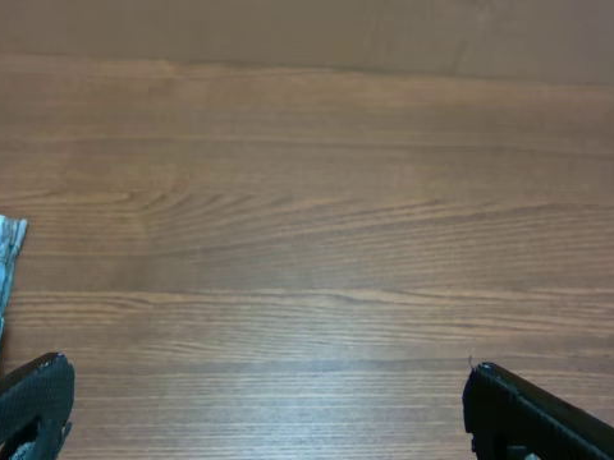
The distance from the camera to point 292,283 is 0.42 meters.
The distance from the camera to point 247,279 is 0.42 meters.
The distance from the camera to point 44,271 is 0.38 meters.
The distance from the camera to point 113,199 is 0.44 meters.
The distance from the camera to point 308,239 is 0.46 meters.
